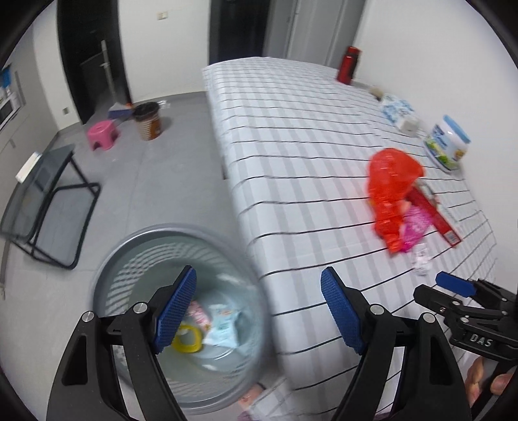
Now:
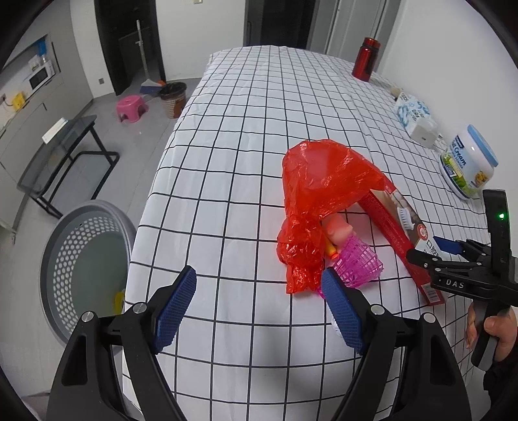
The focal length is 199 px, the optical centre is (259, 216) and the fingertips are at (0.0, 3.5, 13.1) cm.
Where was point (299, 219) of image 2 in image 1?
[389, 202]
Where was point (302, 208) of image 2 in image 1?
[392, 194]
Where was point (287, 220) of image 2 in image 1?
[377, 204]
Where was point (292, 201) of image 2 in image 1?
[383, 191]
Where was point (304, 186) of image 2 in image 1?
[393, 179]
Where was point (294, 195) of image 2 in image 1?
[385, 186]
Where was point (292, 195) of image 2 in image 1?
[382, 186]
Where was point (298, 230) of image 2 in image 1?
[391, 209]
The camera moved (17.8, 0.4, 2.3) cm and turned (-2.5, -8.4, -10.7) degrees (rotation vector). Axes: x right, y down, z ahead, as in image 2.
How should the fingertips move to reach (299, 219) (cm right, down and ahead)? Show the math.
In image 1: (389, 202)
Lens distortion: too large to triangulate
Estimated depth ≈ 18.2 cm
Right of the camera = (x − centre x) × depth ÷ focal length = (299 − 259) × 18.2 ÷ 199 = 3.7 cm
Down from the camera = (y − centre y) × depth ÷ focal length = (219 − 216) × 18.2 ÷ 199 = 0.3 cm
Offset = (right, down, depth) − fingertips = (3.7, 0.3, 18.2) − (0.0, 3.5, 13.1) = (3.7, -3.2, 5.1) cm
Between the fingers? no
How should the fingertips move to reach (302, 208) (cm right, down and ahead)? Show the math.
In image 1: (392, 194)
Lens distortion: too large to triangulate
Estimated depth ≈ 17.5 cm
Right of the camera ≈ 3.9 cm
Down from the camera ≈ -0.8 cm
Offset = (right, down, depth) − fingertips = (3.9, -0.8, 17.5) − (0.0, 3.5, 13.1) = (3.9, -4.3, 4.4) cm
Between the fingers? no
